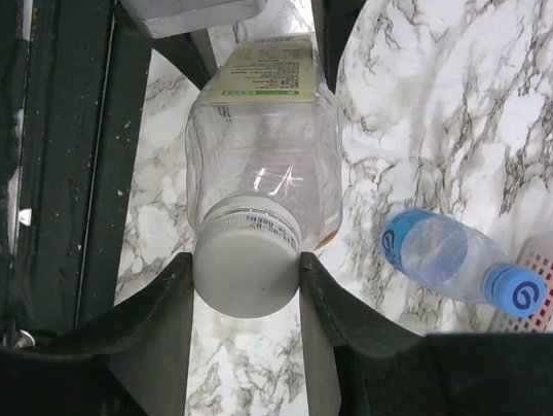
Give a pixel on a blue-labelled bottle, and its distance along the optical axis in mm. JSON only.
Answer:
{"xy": [447, 257], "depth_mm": 307}

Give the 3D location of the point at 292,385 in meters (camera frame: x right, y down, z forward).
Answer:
(0.018, 0.199, 0.453)

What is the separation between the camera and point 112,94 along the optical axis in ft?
1.170

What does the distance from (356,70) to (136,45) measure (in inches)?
7.83

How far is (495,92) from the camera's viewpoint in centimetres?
39.7

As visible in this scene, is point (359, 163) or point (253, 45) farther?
point (359, 163)

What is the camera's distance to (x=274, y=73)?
0.686 feet

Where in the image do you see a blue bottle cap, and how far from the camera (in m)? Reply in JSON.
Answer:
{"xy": [514, 290], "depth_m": 0.261}

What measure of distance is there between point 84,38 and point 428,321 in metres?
0.447

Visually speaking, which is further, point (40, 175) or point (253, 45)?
point (40, 175)

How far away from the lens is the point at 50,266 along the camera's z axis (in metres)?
0.385

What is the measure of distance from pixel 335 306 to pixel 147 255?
332 millimetres

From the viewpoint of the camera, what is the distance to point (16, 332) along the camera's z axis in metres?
0.391

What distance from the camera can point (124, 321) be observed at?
0.084 metres

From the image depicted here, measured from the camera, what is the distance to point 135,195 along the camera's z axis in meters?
0.377

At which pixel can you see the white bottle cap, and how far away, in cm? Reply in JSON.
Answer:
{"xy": [247, 273], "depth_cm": 13.7}

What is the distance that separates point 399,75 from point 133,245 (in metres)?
0.301

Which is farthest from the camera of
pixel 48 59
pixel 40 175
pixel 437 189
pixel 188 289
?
pixel 437 189

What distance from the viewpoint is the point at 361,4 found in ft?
0.625

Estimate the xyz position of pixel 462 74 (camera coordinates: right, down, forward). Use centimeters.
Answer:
(17.7, -12.7, 38.8)
